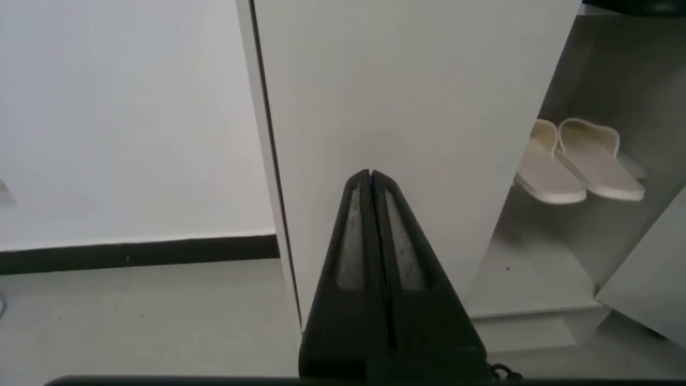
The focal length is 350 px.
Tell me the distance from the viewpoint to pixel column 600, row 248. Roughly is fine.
around 50 centimeters
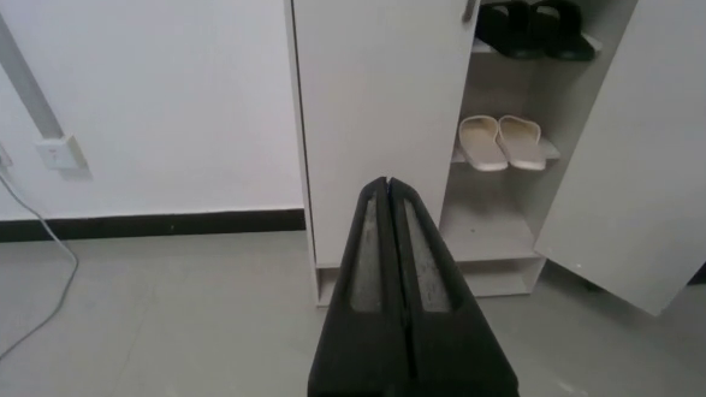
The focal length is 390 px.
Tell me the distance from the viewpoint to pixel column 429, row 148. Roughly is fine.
around 58 centimeters
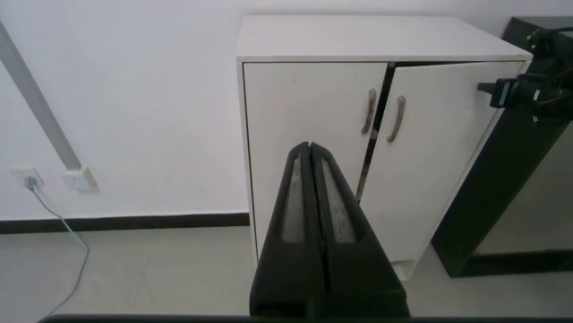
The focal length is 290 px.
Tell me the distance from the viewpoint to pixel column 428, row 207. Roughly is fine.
around 67 centimeters
